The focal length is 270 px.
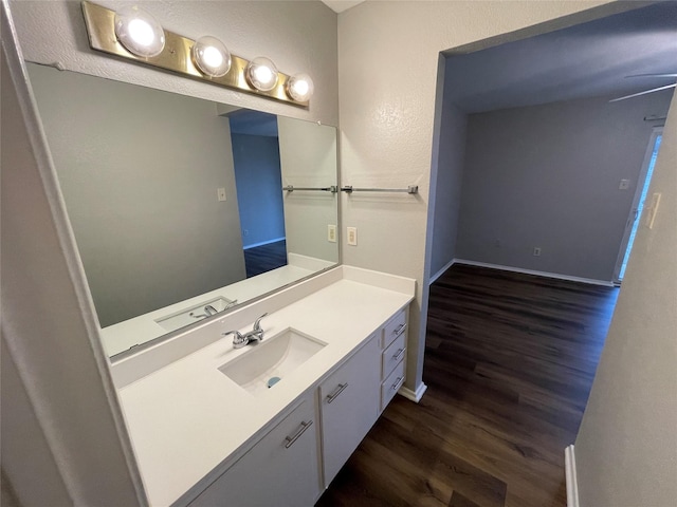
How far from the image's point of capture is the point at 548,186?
3.80 metres

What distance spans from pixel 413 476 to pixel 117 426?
5.04 feet

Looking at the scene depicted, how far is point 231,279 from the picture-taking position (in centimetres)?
140

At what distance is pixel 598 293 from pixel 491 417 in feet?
9.64

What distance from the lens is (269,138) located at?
57.2 inches

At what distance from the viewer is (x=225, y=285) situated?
1375mm

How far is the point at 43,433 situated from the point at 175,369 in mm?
920

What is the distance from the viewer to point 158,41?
0.91m

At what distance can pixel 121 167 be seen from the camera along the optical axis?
3.25 ft

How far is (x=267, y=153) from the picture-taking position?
1479 millimetres

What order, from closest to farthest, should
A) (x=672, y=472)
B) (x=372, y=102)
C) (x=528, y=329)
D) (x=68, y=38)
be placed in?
(x=672, y=472), (x=68, y=38), (x=372, y=102), (x=528, y=329)

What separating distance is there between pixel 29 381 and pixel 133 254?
37.6 inches

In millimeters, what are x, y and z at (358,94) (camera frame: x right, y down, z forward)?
(116, -945, 1619)

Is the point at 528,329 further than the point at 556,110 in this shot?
No

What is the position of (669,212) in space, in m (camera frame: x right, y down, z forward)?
(1.00, -0.12, 0.82)

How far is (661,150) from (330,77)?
1546 mm

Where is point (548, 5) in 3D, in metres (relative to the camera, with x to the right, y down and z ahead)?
(0.81, -0.96, 1.06)

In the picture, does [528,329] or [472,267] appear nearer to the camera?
[528,329]

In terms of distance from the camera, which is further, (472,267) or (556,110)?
(472,267)

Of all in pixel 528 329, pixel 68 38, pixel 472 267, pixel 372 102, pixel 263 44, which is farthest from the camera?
pixel 472 267

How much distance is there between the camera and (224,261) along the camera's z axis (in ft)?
4.54

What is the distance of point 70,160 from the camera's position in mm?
871

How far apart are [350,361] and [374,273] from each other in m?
0.72
